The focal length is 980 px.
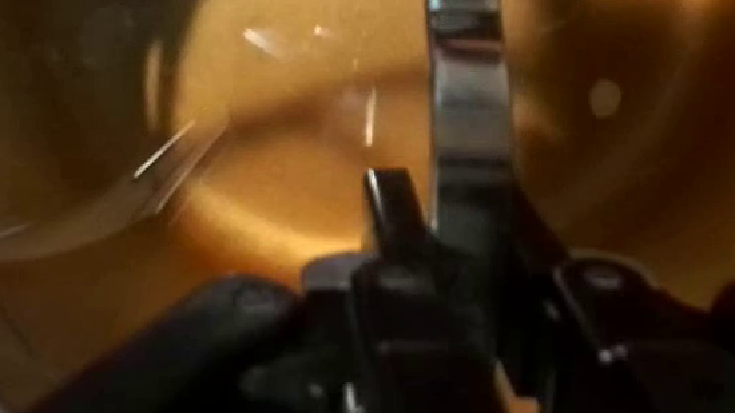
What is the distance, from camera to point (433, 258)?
0.139 meters

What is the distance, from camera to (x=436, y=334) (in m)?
0.112

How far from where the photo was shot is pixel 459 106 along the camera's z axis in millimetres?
152

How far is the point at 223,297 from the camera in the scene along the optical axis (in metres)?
0.121

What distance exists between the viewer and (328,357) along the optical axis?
0.405ft

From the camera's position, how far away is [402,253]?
0.453 ft

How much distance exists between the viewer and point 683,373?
105 mm

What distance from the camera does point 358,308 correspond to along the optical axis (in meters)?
0.123

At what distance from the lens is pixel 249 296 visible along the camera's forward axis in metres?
0.121

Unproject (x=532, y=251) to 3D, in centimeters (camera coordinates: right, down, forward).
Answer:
(2.3, 0.6, 14.3)
